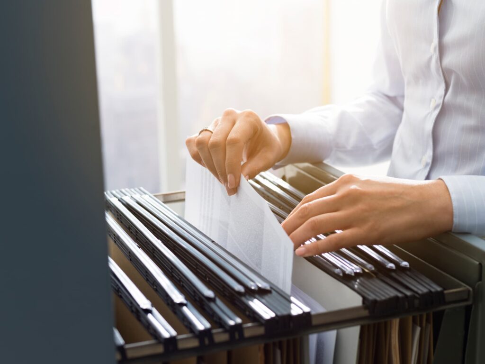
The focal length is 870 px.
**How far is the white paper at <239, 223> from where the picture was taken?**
97.0 centimeters or so.

